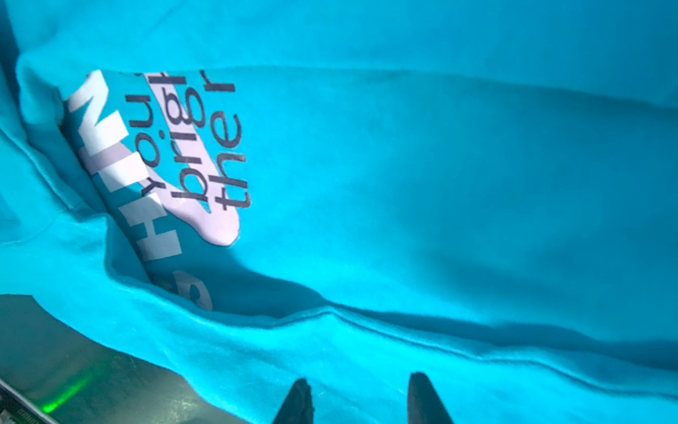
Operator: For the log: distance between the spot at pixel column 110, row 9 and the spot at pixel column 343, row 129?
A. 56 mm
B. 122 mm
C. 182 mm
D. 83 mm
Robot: D. 83 mm
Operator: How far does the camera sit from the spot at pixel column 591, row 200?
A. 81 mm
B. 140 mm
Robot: A. 81 mm
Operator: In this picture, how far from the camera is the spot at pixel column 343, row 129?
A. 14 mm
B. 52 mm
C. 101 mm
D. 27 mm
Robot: C. 101 mm
